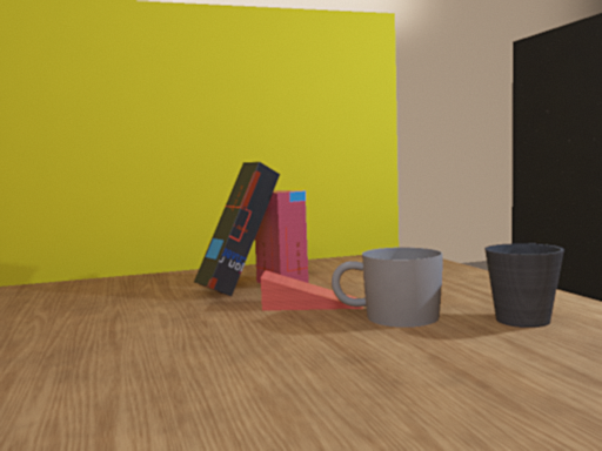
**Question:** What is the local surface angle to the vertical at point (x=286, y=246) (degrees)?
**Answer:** 0

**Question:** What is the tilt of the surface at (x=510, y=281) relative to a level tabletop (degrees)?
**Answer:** 81

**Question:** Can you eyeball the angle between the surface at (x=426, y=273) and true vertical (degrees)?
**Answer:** 2

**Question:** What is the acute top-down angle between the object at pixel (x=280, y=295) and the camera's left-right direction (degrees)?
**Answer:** 3

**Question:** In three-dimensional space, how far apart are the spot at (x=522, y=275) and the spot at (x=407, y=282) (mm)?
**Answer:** 117

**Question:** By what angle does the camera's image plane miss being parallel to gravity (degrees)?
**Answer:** 6

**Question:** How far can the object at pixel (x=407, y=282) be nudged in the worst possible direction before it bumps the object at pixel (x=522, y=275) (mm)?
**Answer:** 45

